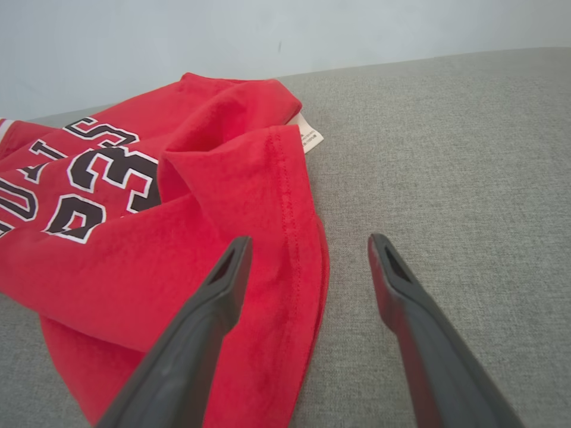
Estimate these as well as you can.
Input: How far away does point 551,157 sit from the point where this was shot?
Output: roughly 17.2 centimetres
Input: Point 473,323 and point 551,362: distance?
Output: roughly 3.2 centimetres
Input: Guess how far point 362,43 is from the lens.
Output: roughly 48.0 centimetres
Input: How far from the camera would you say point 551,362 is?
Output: roughly 10.0 centimetres
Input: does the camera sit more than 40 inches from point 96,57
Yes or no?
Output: no
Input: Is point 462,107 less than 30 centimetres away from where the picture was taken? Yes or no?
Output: yes
